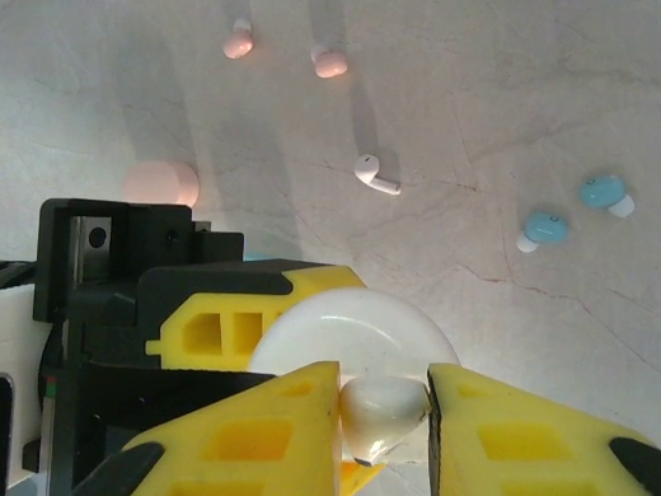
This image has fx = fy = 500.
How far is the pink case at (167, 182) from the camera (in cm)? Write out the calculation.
Physical size: about 5.4 cm
Edge pixels: (124, 179), (198, 185)
Size in the image = sqrt((198 - 124)^2 + (185 - 179)^2) = 74 px
Depth = focal length * physical size / size in the image = 500 * 5.4 / 74 = 36.5 cm
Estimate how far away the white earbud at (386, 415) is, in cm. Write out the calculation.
Physical size: about 1.3 cm
Edge pixels: (380, 375), (391, 448)
Size in the image = sqrt((391 - 380)^2 + (448 - 375)^2) = 74 px
Depth = focal length * physical size / size in the image = 500 * 1.3 / 74 = 8.8 cm
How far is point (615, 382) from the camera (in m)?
0.27
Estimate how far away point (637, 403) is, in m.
0.26
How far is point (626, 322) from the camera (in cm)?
26.3
